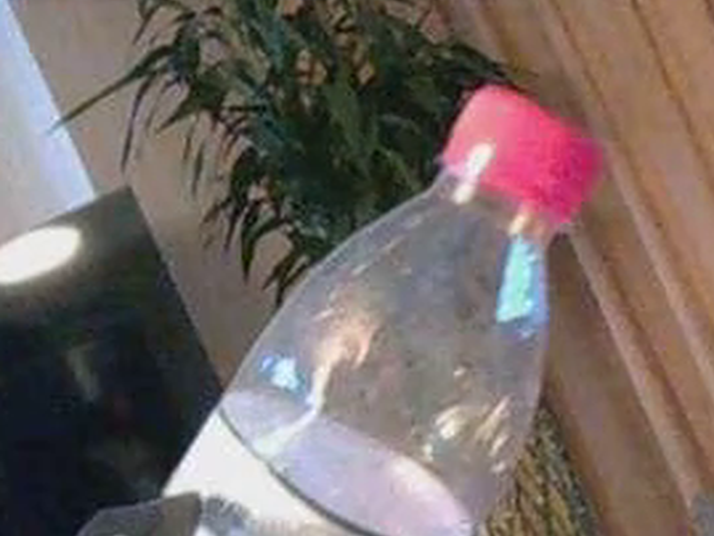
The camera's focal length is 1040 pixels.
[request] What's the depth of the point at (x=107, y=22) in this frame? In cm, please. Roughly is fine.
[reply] It's about 295 cm away.
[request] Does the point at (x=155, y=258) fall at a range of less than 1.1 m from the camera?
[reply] No.
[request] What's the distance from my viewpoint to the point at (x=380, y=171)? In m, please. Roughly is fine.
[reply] Roughly 2.14 m from the viewpoint.
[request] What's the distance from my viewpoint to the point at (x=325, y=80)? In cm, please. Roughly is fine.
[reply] I'd estimate 209 cm.
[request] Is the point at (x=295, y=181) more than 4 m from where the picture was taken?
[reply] No.
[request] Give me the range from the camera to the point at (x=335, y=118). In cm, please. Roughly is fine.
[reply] The point at (x=335, y=118) sits about 213 cm away.
